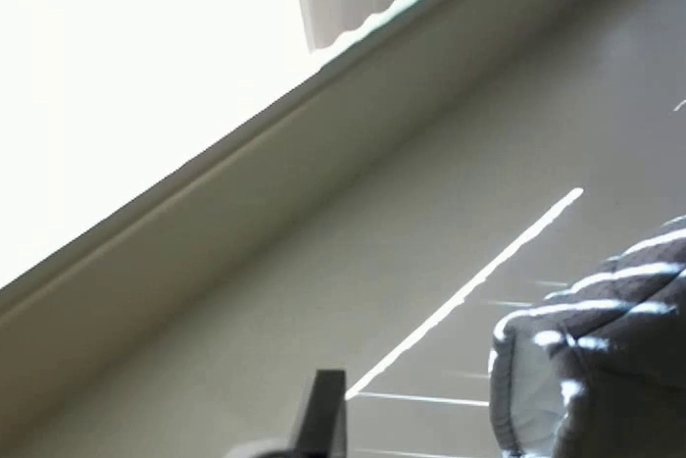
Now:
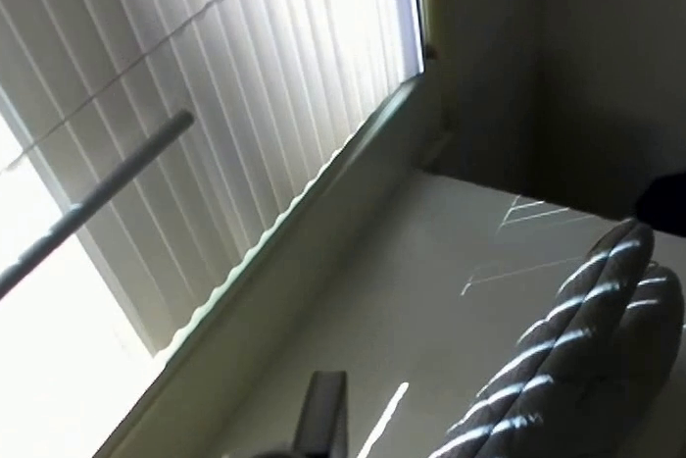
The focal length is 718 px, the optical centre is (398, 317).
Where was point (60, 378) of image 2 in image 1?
[203, 29]
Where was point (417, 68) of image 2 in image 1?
out of view
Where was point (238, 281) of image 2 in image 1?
[426, 2]
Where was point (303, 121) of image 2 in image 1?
out of view
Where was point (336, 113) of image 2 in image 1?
out of view
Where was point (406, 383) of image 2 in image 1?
[579, 191]
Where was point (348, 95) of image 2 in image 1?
out of view
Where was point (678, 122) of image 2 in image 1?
out of view
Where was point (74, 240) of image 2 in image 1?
out of view
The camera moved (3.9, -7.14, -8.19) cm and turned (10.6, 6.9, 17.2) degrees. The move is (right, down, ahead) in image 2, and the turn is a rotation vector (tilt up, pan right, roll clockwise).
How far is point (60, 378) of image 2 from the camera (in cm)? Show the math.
Same point in image 1: (203, 29)
Lens distortion: small
Without the rotation = (203, 29) rotated by (-10.6, -6.9, -17.2) degrees = (61, 244)
Disparity in y = 244 - 378 = -134 px
Pixels from centre = 244 - 317 = -73 px
Depth = (focal length · move down - pixels from centre · move ahead) / disparity = (718 · (-7.14) - (-73) · (-8.19)) / (-134) = (-5126.52 - 597.87) / (-134) = -5724.39 / (-134) = 42.7 cm
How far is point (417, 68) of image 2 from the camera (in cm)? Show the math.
Same point in image 1: out of view, so can't triangulate
Depth by eye ≈ 68.9 cm
